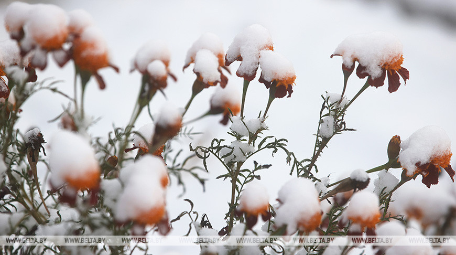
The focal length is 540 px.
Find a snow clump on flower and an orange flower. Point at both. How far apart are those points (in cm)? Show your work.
Snow clump on flower: pixel (298, 206), depth ≈ 35.9 cm
Orange flower: pixel (91, 53), depth ≈ 33.7 cm
Offset in the image plane ≈ 16.3 cm
Depth offset = 35.9 - 33.7 = 2.2 cm
Distance = √(offset in the image plane² + depth offset²) = √(16.3² + 2.2²) = 16.4 cm
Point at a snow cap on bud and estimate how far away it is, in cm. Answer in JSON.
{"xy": [73, 161], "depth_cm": 31.2}
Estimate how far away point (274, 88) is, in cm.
45.6
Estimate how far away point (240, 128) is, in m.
0.465
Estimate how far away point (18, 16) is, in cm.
35.7
